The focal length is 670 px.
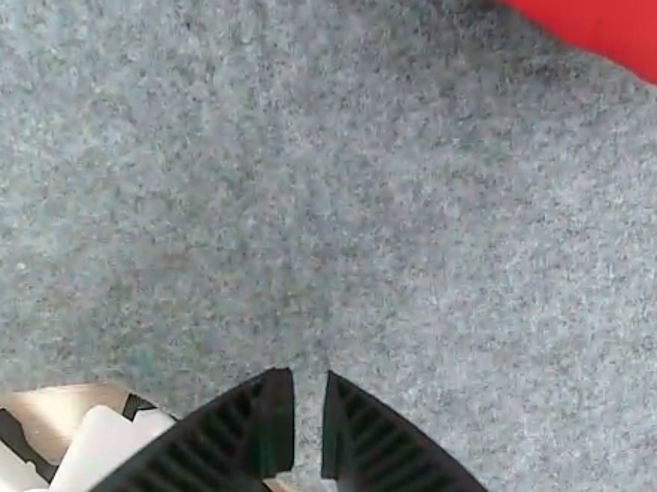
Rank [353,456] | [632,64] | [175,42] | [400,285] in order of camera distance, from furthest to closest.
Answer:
1. [400,285]
2. [175,42]
3. [632,64]
4. [353,456]

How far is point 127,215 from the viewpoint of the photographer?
204 millimetres

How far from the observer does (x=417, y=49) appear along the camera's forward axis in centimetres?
19.7

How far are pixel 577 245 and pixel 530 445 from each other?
0.240ft

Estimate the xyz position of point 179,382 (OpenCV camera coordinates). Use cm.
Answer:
(-4.9, 4.5, 21.9)

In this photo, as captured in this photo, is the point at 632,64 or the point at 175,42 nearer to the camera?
the point at 632,64

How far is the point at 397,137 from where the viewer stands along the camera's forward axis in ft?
0.666

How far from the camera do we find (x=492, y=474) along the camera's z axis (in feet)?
0.773

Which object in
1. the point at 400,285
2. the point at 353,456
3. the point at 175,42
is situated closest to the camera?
the point at 353,456

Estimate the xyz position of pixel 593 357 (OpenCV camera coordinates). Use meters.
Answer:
(0.090, 0.038, 0.227)

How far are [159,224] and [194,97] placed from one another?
0.039 m

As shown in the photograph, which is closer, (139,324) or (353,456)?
(353,456)

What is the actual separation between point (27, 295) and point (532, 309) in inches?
6.32

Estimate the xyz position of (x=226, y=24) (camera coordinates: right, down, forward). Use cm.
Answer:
(-2.8, -6.2, 19.2)

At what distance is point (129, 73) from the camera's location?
0.637ft

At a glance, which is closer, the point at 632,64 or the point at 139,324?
the point at 632,64

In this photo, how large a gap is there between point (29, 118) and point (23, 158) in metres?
0.012

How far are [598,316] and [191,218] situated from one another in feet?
0.448

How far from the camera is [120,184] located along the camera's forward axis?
0.202 metres

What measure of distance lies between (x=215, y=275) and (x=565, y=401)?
0.127 metres

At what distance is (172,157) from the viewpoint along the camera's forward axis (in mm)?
201

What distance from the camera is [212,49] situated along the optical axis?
194mm

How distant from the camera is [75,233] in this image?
0.205 meters
